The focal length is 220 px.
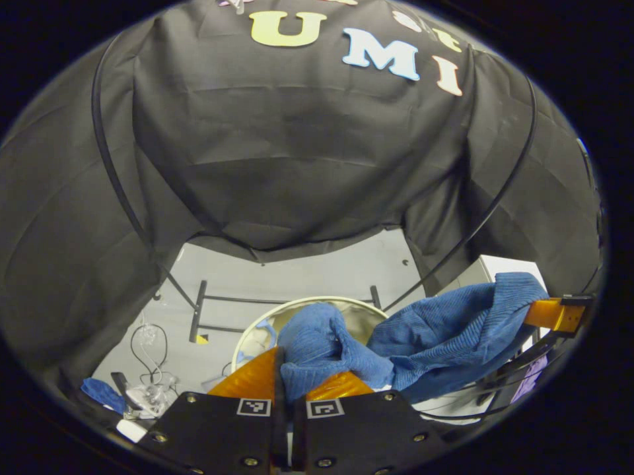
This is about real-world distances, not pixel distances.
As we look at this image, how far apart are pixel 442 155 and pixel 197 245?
4.686 ft

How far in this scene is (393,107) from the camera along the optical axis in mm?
690

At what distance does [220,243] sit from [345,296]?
713 mm

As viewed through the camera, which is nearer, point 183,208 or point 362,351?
point 362,351

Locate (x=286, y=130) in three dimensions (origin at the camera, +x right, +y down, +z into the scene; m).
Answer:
(-0.103, -0.460, 0.695)

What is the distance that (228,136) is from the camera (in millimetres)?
658

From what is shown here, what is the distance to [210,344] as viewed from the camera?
685mm

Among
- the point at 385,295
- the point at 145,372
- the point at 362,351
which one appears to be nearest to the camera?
the point at 362,351

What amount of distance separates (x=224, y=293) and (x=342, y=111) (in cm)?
101.2

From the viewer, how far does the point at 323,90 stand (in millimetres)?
596

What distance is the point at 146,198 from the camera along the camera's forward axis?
68.8 centimetres

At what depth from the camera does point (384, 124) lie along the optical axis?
0.746 metres

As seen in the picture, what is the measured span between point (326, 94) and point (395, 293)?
3.559 feet

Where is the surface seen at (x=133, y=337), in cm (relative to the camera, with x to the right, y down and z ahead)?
(-83.1, 53.8, 58.6)

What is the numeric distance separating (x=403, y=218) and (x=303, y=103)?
978 millimetres

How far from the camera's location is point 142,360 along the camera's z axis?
52.3cm

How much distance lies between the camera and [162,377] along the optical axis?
0.505m

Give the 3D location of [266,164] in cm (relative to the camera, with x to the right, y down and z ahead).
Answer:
(-19.3, -33.1, 77.4)

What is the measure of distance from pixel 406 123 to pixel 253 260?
3.450 feet

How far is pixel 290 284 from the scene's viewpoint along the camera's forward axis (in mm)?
967

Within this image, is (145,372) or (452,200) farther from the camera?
(452,200)

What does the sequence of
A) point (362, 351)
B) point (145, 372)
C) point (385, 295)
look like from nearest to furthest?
point (362, 351)
point (145, 372)
point (385, 295)
